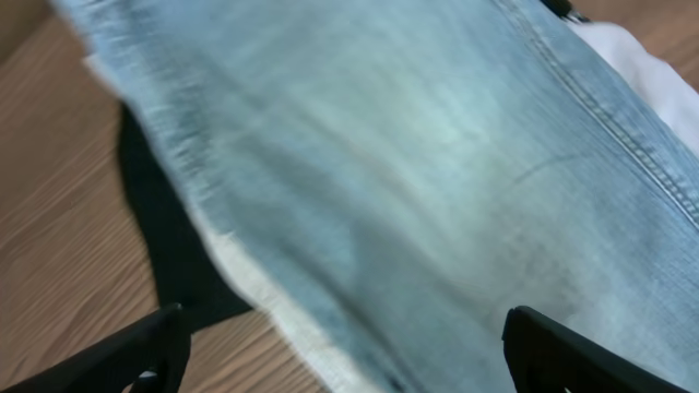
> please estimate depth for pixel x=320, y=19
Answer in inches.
~8.6 inches
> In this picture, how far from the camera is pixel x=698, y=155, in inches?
~8.1 inches
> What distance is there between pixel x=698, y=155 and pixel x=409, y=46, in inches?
~7.1 inches
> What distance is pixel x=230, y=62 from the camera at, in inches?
~8.7 inches
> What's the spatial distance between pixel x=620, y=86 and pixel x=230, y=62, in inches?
~9.4 inches
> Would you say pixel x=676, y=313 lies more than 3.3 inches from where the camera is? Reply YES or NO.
YES
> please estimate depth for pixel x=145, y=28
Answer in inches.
~9.1 inches
